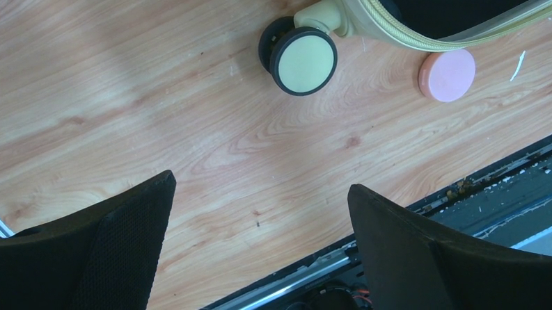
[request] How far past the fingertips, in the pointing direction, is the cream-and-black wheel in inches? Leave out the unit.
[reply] 4.7
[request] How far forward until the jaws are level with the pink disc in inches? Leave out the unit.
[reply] 6.9
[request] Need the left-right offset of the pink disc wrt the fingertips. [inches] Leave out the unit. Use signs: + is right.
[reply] 7.3
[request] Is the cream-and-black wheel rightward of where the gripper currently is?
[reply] Yes
